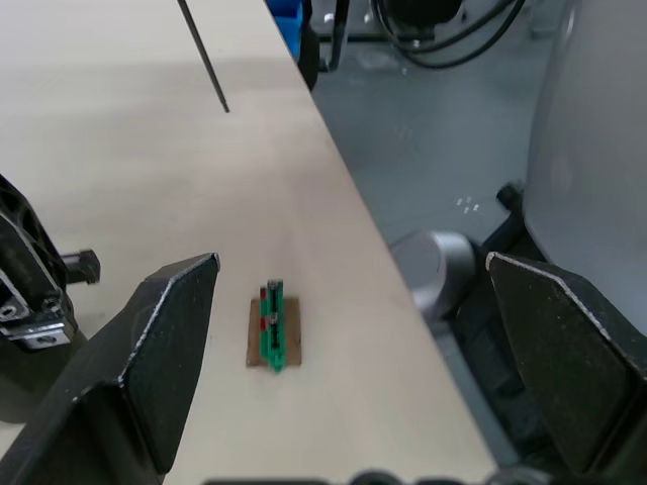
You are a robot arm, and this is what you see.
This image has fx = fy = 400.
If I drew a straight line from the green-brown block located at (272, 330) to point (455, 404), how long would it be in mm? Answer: 100 millimeters
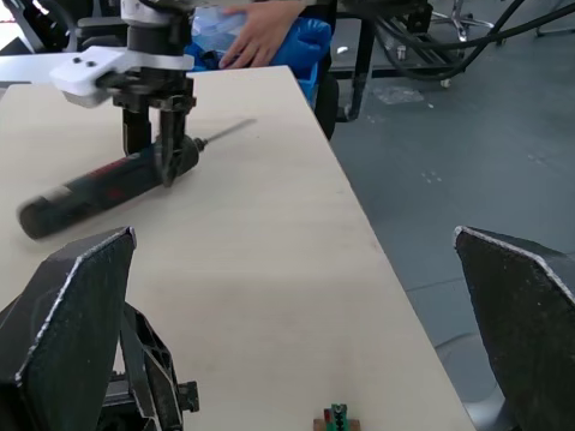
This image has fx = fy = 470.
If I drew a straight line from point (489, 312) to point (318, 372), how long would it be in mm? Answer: 231 millimeters
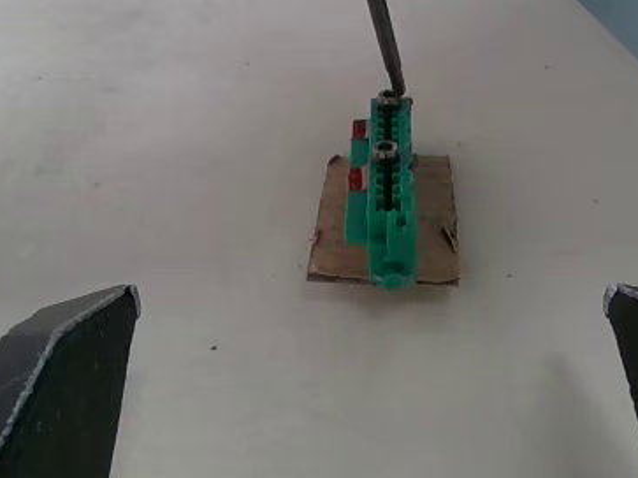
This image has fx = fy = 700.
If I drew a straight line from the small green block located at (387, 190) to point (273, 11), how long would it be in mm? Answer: 103 millimeters
